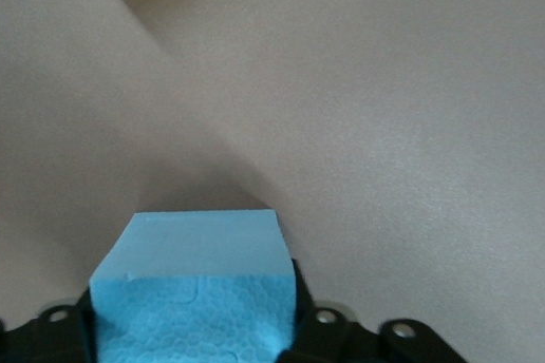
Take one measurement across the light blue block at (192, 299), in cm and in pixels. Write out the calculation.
Actual size ≈ 5.8 cm
Opposite edges: (92, 301), (295, 297)
Size in the image = √((295 − 92)² + (301 − 297)²) = 203 px
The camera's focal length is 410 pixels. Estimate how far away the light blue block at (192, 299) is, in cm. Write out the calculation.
Distance from the camera = focal length × actual size ÷ size in the image = 410 × 5.8 ÷ 203 = 11.7 cm
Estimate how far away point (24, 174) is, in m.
0.171
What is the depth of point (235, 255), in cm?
12.8
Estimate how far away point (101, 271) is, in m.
0.120
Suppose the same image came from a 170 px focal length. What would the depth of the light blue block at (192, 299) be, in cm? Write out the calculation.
Distance from the camera = focal length × actual size ÷ size in the image = 170 × 5.8 ÷ 203 = 4.9 cm
